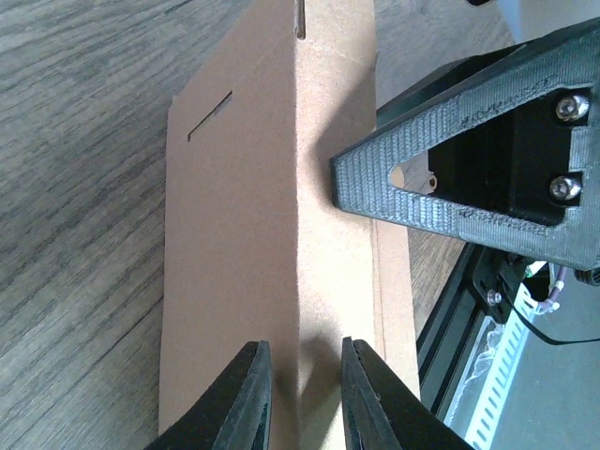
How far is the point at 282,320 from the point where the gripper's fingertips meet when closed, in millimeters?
12

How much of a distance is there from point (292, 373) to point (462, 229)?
6.0 cm

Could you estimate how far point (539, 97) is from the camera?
10.0cm

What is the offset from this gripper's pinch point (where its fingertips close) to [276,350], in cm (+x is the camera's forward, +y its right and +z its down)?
(0.4, -0.8, -0.2)

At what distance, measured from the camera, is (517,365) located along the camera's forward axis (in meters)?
0.377

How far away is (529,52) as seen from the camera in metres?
0.094

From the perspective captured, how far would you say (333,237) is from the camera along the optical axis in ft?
0.336

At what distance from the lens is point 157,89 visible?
8.45 inches

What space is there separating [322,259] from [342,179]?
22 millimetres

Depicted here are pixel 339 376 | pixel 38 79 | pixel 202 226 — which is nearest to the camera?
pixel 339 376

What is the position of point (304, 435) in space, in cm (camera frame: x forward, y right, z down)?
(8.8, 0.0, 5.0)

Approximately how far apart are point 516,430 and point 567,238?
1.162 ft

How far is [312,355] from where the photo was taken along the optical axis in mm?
93

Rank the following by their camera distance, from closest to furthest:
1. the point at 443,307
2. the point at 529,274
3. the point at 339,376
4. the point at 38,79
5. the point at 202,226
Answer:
the point at 339,376 → the point at 202,226 → the point at 38,79 → the point at 443,307 → the point at 529,274

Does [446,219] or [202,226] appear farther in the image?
[202,226]

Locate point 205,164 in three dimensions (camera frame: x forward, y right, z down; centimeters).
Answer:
(15.5, -4.1, -2.7)

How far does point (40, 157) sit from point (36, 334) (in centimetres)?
8.4

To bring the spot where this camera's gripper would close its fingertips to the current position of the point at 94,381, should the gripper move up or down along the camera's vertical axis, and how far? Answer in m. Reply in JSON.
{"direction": "down", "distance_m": 0.040}

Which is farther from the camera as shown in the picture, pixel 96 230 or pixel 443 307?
pixel 443 307

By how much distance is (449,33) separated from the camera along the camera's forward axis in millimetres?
403

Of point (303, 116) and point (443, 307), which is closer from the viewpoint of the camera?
point (303, 116)

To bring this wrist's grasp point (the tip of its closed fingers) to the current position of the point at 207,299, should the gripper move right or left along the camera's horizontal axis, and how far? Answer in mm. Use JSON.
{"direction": "left", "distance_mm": 38}

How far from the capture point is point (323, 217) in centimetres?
10.2

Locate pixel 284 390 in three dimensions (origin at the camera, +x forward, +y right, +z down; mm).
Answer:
(93, -5, 41)

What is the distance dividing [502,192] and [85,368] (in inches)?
7.72

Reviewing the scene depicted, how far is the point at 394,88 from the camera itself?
0.335 meters

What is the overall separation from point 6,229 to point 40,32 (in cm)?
10.2
